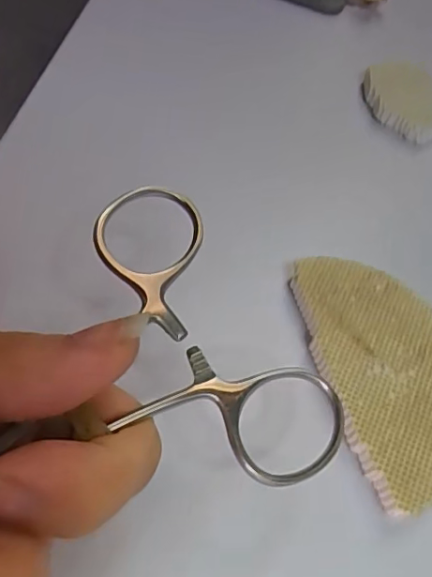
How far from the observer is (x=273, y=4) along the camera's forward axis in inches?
10.55

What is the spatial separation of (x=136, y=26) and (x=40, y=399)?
0.29 m

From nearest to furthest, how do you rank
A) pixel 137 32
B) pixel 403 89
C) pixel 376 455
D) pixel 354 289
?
pixel 376 455, pixel 354 289, pixel 403 89, pixel 137 32

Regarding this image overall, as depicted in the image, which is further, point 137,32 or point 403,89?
point 137,32

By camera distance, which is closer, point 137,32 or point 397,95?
point 397,95

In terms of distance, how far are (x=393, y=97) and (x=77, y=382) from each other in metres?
0.19

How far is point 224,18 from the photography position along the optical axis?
284mm

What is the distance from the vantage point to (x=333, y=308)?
6.49 inches

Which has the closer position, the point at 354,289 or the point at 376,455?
the point at 376,455

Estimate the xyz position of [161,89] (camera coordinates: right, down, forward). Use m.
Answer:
(-0.037, -0.136, 0.346)

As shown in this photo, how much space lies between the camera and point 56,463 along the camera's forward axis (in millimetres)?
94

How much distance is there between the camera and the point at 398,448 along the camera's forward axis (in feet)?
0.48

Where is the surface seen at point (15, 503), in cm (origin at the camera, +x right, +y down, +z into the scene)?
(-3.3, 3.5, 9.0)

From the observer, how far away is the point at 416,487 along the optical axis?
0.14 metres

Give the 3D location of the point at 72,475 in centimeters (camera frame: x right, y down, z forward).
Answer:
(-2.5, 3.2, 9.4)

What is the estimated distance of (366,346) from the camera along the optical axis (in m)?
0.16

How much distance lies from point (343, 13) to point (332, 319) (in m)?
0.19

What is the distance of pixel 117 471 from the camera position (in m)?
0.10

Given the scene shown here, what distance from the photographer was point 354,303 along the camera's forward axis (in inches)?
6.54

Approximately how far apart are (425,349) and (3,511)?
0.405 ft

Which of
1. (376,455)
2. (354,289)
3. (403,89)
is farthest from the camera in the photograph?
(403,89)
